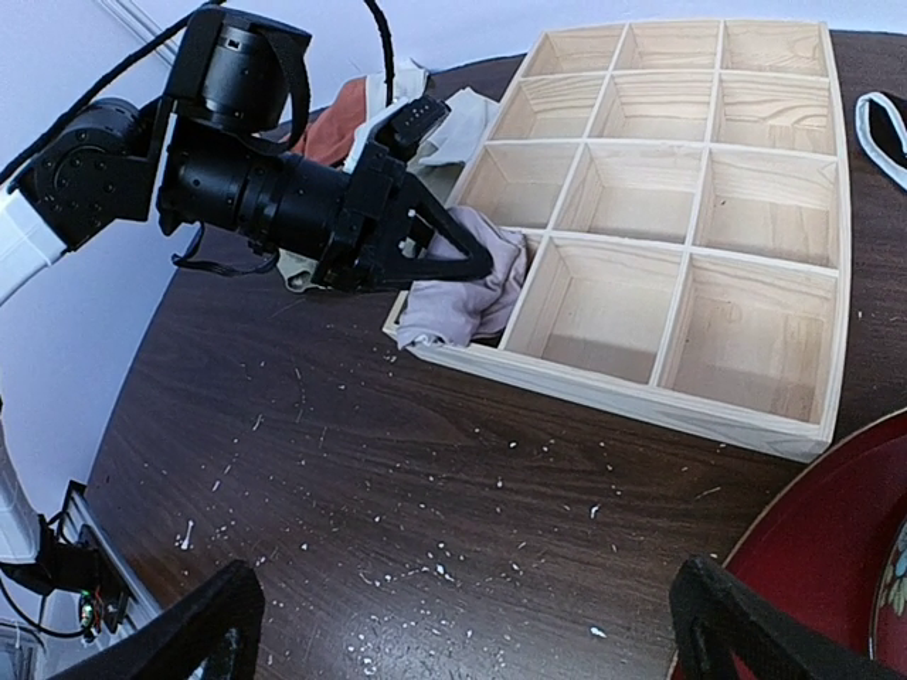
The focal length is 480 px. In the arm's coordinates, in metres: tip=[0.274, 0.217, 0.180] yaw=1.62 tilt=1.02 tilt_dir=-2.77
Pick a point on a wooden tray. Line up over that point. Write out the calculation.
Wooden tray: pixel (666, 411)
Where the gripper would land: (616, 585)
Gap right in the image ≈ 0.041 m
Gap up in the image ≈ 0.079 m
Image right, in the arm's axes = (cos(yaw), sin(yaw)) = (cos(1.62), sin(1.62)) = (-0.049, 0.999)
Image up, in the arm's axes = (-sin(yaw), cos(yaw)) = (-0.999, -0.049)
Move = gap right · image right + gap up · image up = 0.041 · (-0.049, 0.999) + 0.079 · (-0.999, -0.049) = (-0.081, 0.037) m
Target = tip + move = (0.274, 0.217) + (-0.081, 0.037) = (0.193, 0.254) m
Distance to move = √((-0.081)² + 0.037²) = 0.089 m
Lined up already (within 0.02 m)? 0.089 ≥ 0.02, so no
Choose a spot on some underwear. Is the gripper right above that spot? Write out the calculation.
Underwear: pixel (457, 295)
Where the gripper would land: (616, 585)
Gap right in the image ≈ -0.062 m
Gap up in the image ≈ 0.169 m
Image right, in the arm's axes = (cos(yaw), sin(yaw)) = (cos(1.62), sin(1.62)) = (-0.049, 0.999)
Image up, in the arm's axes = (-sin(yaw), cos(yaw)) = (-0.999, -0.049)
Move = gap right · image right + gap up · image up = -0.062 · (-0.049, 0.999) + 0.169 · (-0.999, -0.049) = (-0.166, -0.070) m
Target = tip + move = (0.274, 0.217) + (-0.166, -0.070) = (0.108, 0.147) m
Distance to move = √((-0.166)² + (-0.070)²) = 0.180 m
Lined up (within 0.02 m)? 0.180 ≥ 0.02, so no
